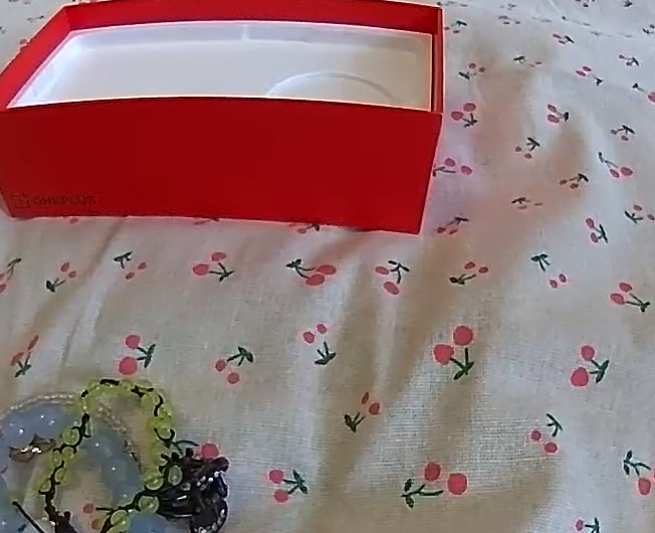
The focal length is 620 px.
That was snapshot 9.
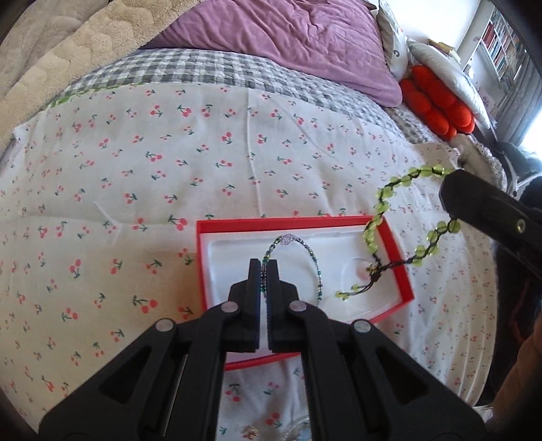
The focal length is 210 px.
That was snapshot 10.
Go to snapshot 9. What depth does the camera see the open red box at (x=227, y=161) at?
Along the camera's viewing axis, the open red box at (x=227, y=161) is 8.6 inches out.
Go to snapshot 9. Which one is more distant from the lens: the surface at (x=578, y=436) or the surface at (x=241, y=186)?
Of the surface at (x=578, y=436) and the surface at (x=241, y=186), the one farther from the camera is the surface at (x=241, y=186).
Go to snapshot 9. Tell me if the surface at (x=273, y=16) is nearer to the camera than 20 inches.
yes
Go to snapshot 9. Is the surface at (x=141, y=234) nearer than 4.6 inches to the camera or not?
no
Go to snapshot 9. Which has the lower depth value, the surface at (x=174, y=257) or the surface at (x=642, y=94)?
Of the surface at (x=174, y=257) and the surface at (x=642, y=94), the lower depth value goes to the surface at (x=174, y=257).
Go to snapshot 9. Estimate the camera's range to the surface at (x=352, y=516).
The range from the camera to the surface at (x=352, y=516) is 6.5 inches.
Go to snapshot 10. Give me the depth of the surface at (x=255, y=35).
The distance from the camera to the surface at (x=255, y=35) is 13.5 inches.
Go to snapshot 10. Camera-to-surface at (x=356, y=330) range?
The camera depth at the surface at (x=356, y=330) is 2.4 inches.
